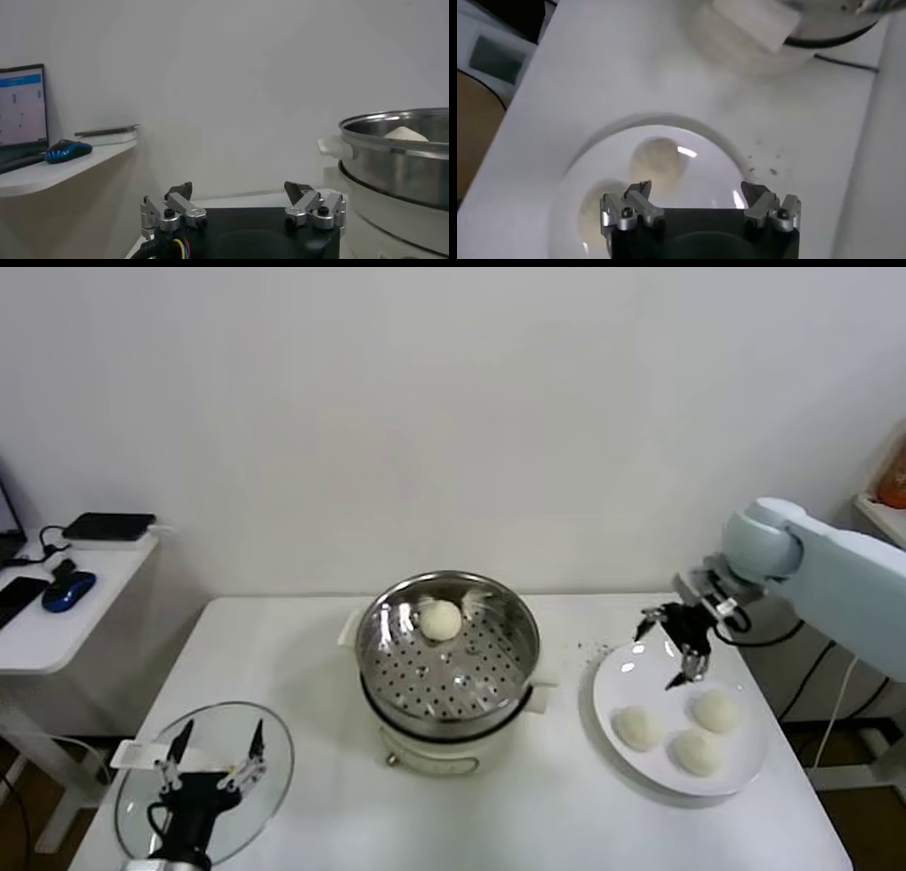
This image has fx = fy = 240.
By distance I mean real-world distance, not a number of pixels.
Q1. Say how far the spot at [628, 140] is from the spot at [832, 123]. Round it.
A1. roughly 0.38 meters

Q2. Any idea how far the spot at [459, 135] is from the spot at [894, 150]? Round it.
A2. roughly 1.51 meters

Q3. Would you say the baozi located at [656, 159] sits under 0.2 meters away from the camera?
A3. no

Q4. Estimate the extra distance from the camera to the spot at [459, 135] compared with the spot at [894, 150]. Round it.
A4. roughly 0.62 meters

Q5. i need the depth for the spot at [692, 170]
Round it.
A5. roughly 0.39 meters

